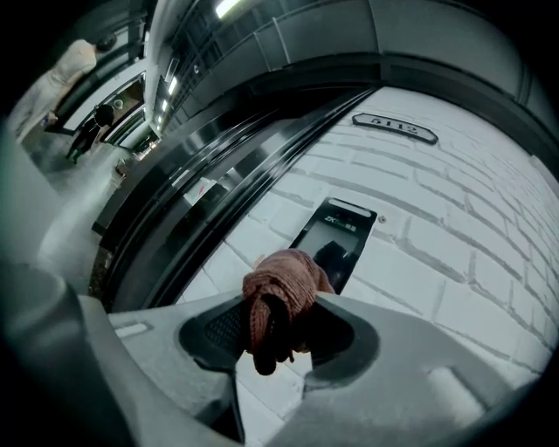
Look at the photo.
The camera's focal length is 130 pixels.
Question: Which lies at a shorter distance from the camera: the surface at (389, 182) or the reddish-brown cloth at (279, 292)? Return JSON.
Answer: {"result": "reddish-brown cloth at (279, 292)"}

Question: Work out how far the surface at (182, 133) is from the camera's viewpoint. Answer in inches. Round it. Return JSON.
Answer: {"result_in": 57}

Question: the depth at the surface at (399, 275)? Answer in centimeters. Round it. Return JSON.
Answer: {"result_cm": 12}

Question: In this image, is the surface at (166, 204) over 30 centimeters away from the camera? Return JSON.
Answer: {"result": true}

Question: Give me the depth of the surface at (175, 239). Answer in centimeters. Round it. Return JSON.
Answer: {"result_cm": 20}

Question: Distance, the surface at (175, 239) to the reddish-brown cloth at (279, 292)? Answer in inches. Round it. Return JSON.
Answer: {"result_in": 9}

